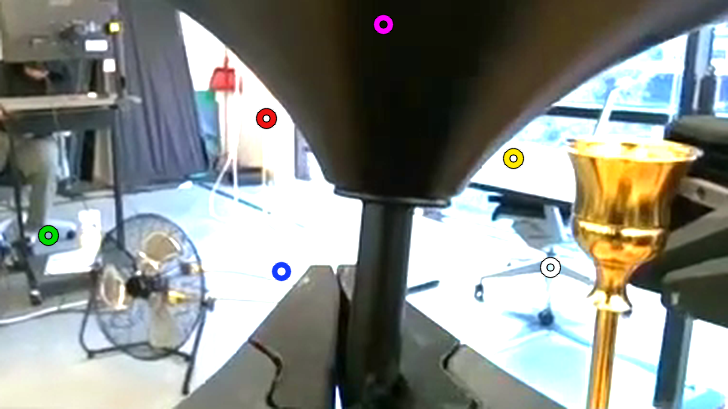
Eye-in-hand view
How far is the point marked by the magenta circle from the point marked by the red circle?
5.32m
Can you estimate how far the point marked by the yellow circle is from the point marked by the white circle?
0.91m
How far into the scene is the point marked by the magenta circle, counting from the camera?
0.06m
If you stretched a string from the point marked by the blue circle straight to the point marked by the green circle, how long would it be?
1.27m
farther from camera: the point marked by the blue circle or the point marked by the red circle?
the point marked by the red circle
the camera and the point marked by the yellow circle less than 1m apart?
no
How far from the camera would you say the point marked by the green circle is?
3.14m
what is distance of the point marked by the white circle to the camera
3.14m
